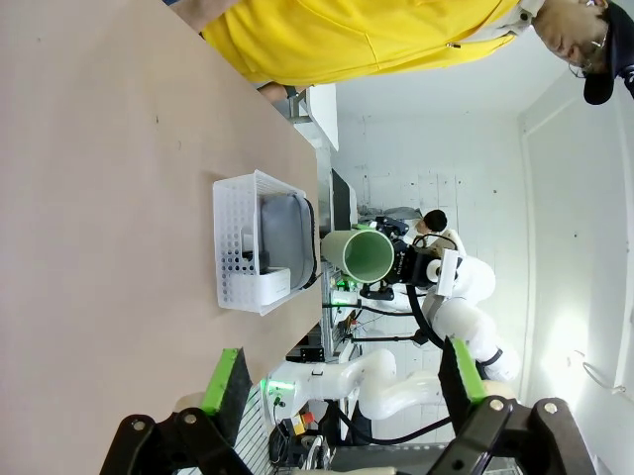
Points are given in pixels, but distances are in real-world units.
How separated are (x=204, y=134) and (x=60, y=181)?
0.926ft

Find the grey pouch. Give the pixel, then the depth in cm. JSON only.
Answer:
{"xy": [288, 237], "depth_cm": 70.7}

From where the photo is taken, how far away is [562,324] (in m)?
2.808

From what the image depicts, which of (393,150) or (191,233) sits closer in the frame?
(191,233)

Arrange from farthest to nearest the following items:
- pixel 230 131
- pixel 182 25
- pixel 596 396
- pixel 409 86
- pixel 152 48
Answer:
pixel 409 86
pixel 596 396
pixel 230 131
pixel 182 25
pixel 152 48

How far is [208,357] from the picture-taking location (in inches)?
19.73

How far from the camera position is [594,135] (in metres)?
2.126

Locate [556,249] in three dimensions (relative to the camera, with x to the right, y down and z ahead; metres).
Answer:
(2.240, -0.059, 2.962)

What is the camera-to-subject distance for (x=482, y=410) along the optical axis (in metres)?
0.086

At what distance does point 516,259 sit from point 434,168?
4.573 feet

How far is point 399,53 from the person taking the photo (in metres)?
0.577

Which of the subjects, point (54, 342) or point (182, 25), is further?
point (182, 25)

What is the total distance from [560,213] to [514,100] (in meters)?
1.323

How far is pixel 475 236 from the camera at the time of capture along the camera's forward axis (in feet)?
12.245

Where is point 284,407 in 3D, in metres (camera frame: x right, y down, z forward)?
(-0.126, 0.484, 1.070)

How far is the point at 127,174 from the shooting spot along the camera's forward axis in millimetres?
341

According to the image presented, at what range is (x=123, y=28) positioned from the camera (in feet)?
0.982

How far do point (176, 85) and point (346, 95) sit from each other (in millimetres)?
3632
